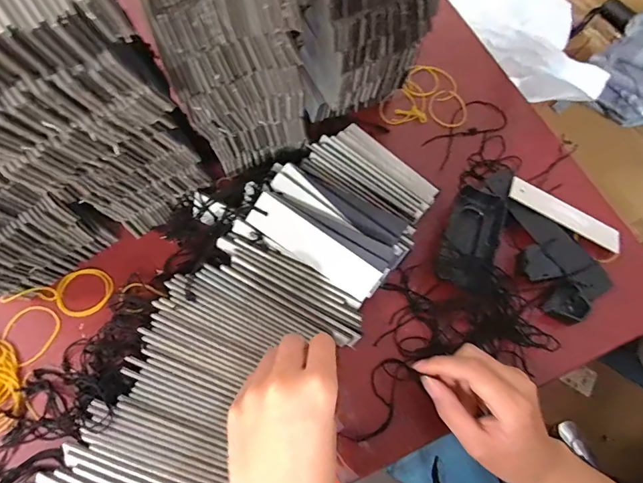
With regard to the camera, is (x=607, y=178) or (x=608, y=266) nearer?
(x=608, y=266)

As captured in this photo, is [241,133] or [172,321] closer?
[172,321]

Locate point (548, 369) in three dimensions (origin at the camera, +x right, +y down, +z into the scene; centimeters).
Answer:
(22.3, 12.6, 39.2)

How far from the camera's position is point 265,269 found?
0.353 m

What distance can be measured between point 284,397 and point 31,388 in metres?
0.237

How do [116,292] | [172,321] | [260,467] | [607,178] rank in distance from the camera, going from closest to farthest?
[260,467], [172,321], [116,292], [607,178]

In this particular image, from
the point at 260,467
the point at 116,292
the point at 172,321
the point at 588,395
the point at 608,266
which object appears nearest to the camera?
the point at 260,467

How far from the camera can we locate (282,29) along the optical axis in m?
0.265

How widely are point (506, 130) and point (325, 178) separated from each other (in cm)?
27.2

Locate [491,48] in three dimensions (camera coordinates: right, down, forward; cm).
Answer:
(22.7, -25.8, 53.3)

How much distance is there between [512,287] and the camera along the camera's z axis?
38.7cm

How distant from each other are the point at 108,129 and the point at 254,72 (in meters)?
0.121

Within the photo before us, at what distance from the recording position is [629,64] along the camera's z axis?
26.65 inches

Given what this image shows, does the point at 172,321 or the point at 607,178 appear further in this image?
the point at 607,178

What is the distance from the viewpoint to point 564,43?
62.4cm

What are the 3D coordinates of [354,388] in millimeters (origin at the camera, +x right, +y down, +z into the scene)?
(29, 129, 350)

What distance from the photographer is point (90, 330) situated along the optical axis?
0.350m

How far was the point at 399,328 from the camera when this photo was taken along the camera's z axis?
1.231 feet

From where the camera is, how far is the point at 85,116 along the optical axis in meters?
0.215

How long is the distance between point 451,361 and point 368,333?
0.090m

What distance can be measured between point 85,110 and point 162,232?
0.197m

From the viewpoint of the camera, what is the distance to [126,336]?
34.6 centimetres

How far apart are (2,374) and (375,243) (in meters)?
0.329
